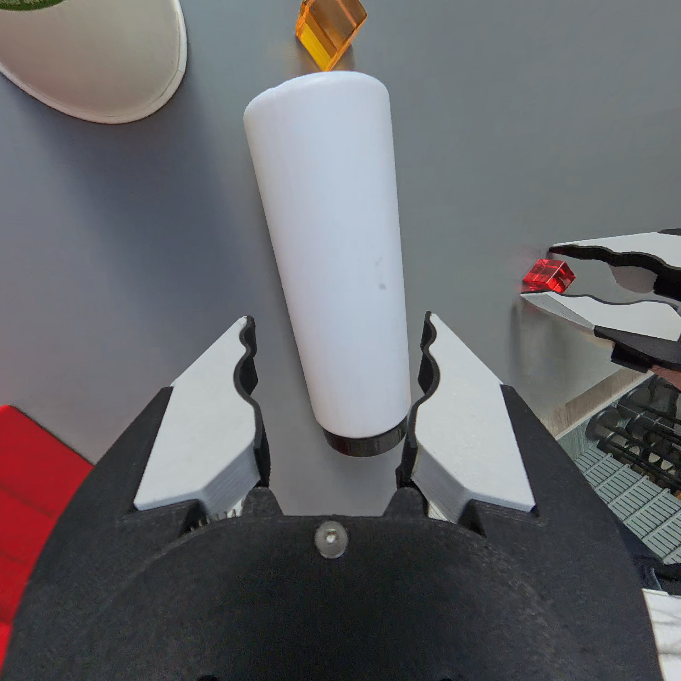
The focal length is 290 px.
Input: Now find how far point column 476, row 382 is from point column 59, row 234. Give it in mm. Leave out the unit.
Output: 222
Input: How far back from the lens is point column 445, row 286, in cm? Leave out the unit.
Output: 24.5
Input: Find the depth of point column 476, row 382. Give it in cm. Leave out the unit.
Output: 9.0
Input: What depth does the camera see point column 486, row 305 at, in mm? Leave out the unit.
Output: 265
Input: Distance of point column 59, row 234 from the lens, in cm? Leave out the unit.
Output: 15.8
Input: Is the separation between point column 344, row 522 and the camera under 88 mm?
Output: yes
